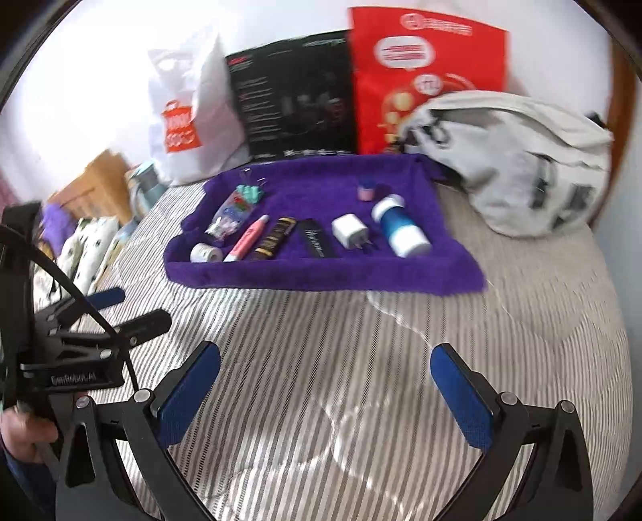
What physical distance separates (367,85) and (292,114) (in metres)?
0.14

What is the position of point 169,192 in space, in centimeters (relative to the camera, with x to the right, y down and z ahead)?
(-35.3, -18.1, 45.6)

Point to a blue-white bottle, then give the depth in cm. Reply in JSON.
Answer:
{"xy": [401, 230], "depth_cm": 24.1}

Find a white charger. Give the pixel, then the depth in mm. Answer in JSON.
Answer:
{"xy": [349, 231], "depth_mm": 259}

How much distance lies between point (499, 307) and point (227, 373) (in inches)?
11.18

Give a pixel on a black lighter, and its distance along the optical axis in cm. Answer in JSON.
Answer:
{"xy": [319, 243], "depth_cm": 27.4}

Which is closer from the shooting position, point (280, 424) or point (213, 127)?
point (280, 424)

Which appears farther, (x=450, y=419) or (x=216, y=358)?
(x=450, y=419)

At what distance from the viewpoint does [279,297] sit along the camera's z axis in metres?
0.26

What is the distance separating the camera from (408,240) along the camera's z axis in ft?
0.76

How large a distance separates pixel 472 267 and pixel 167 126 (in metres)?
0.52

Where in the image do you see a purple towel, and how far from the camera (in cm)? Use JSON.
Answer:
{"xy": [280, 277], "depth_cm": 24.4}

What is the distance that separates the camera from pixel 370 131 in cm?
33.6

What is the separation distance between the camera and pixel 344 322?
0.756ft

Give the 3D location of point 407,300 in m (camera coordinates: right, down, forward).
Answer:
(0.080, 0.027, 0.233)

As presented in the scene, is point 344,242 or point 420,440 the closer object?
point 420,440

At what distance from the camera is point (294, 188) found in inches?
14.29

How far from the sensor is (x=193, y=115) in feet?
1.00

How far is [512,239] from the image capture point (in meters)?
0.26

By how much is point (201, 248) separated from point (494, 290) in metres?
0.34

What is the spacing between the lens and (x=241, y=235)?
0.32m
